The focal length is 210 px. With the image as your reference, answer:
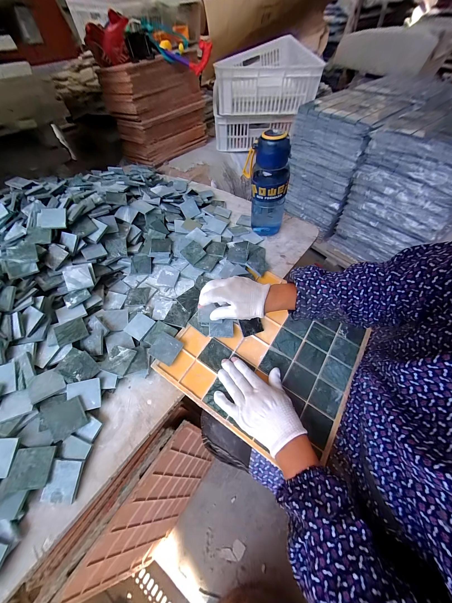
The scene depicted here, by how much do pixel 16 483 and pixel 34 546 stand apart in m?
0.082

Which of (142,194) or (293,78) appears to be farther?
(293,78)

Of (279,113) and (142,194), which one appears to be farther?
(279,113)

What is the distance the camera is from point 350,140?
778 mm

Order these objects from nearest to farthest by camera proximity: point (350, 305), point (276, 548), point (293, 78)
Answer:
point (350, 305), point (276, 548), point (293, 78)

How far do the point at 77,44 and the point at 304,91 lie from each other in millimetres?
1951

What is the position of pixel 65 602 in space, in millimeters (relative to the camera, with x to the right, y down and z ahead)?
(-274, 514, 354)

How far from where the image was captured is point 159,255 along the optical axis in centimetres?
52.2

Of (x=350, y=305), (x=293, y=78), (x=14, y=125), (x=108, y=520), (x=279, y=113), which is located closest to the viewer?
(x=350, y=305)

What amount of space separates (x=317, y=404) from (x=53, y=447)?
43.3cm

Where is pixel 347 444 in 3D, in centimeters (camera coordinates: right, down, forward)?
(18.9, 22.2, 32.2)

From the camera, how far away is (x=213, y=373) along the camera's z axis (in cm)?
38.3

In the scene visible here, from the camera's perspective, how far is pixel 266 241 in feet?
1.912

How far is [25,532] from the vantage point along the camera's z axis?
278mm

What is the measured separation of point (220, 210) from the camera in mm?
656

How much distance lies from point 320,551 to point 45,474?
373 millimetres

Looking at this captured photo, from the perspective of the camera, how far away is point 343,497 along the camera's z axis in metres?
0.243

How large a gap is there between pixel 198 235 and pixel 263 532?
2.899 ft

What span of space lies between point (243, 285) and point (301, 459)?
0.257 metres

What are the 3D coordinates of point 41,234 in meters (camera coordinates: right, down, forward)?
(-0.399, -0.144, 0.447)

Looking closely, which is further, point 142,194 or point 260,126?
point 260,126

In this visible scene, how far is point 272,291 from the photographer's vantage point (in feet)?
1.134

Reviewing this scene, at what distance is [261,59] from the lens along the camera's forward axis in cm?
158.2
